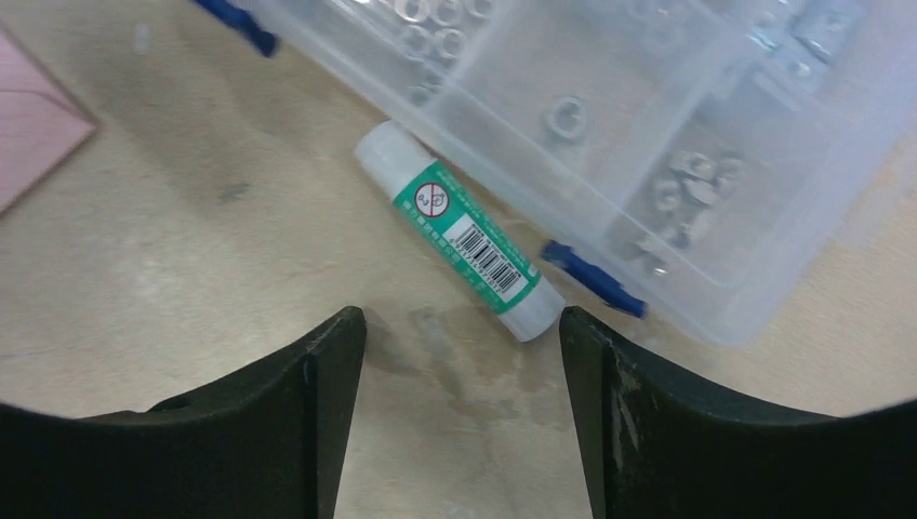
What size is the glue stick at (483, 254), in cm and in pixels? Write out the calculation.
Actual size ≈ 7.9 cm
Edge pixels: (370, 133), (549, 325)
Size in pixels = √((549 - 370)² + (325 - 133)²) = 262 px
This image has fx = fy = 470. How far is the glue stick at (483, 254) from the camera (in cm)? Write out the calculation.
Distance = focal length × actual size / size in pixels = 470 × 7.9 / 262 = 14.2 cm
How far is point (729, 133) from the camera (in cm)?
15.6
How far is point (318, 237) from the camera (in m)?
0.15
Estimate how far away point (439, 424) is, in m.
0.16
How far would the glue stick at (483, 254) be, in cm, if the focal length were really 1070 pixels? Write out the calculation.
Distance = focal length × actual size / size in pixels = 1070 × 7.9 / 262 = 32.3 cm
